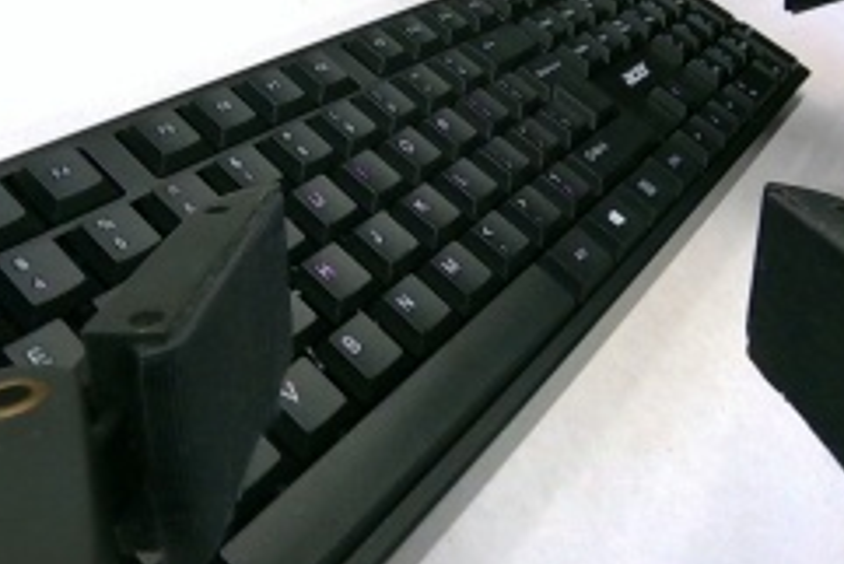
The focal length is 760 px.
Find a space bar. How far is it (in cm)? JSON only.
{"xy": [278, 558], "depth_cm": 13.9}
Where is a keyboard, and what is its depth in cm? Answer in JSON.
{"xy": [492, 138], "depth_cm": 25.1}
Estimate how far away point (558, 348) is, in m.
0.200
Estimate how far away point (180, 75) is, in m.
0.252
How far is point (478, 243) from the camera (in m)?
0.212
